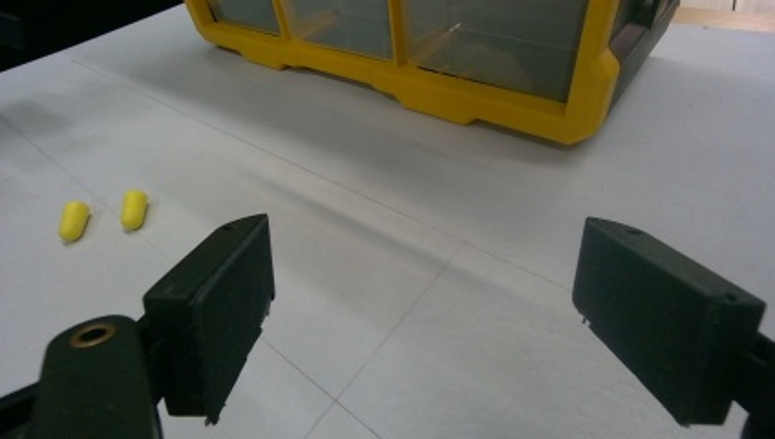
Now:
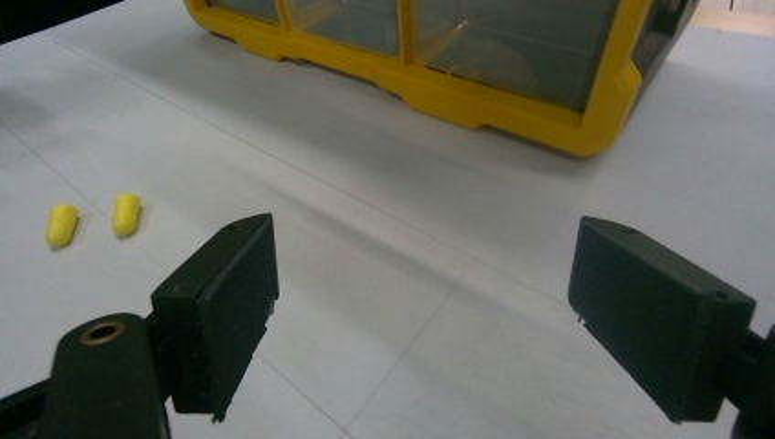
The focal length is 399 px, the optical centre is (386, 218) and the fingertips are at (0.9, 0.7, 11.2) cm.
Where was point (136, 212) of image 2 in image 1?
[143, 208]
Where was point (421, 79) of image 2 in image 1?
[414, 79]
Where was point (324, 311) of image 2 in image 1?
[319, 293]
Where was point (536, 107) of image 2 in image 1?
[523, 99]
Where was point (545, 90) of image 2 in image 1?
[532, 84]
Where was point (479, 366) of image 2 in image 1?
[466, 339]
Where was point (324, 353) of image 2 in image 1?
[318, 331]
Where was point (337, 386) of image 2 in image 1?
[329, 360]
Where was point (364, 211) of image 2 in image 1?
[359, 201]
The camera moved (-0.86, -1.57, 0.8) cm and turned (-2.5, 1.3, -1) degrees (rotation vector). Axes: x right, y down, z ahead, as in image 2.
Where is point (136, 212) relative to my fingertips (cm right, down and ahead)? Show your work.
Match in image 1: (143, 208)
Lens distortion: small
Without the rotation = (143, 208) rotated by (2.5, -1.3, 1) degrees = (130, 186)
Shift in y = 186 − 212 = -26 px
Pixels from centre = 186 − 218 = -32 px
Depth = (focal length × move down − pixels from centre × move ahead) / shift = (399 × (-1.57) − (-32) × 0.8) / (-26) = (-626.43 − (-25.6)) / (-26) = -600.83 / (-26) = 23.1 cm
Right of the camera = (x − centre x) × depth / focal length = (136 − 386) × 23.1 / 399 = -14.5 cm
Down from the camera = (y − centre y) × depth / focal length = (212 − 218) × 23.1 / 399 = -0.3 cm
Offset = (right, down, depth) − fingertips = (-14.5, -0.3, 23.1) − (0.9, 0.7, 11.2) = (-15.4, -1.0, 11.9) cm
Between the fingers? no
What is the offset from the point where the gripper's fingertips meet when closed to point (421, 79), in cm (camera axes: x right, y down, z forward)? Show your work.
Match in image 1: (414, 79)
Lens distortion: small
Without the rotation = (414, 79) rotated by (2.5, -1.3, 1) degrees = (408, 60)
Shift in y = 60 − 79 = -19 px
Pixels from centre = 60 − 218 = -158 px
Depth = (focal length × move down − pixels from centre × move ahead) / shift = (399 × (-1.57) − (-158) × 0.8) / (-19) = (-626.43 − (-126.4)) / (-19) = -500.03 / (-19) = 26.3 cm
Right of the camera = (x − centre x) × depth / focal length = (421 − 386) × 26.3 / 399 = 2.3 cm
Down from the camera = (y − centre y) × depth / focal length = (79 − 218) × 26.3 / 399 = -9.2 cm
Offset = (right, down, depth) − fingertips = (2.3, -9.2, 26.3) − (0.9, 0.7, 11.2) = (1.4, -9.9, 15.1) cm
Between the fingers? no
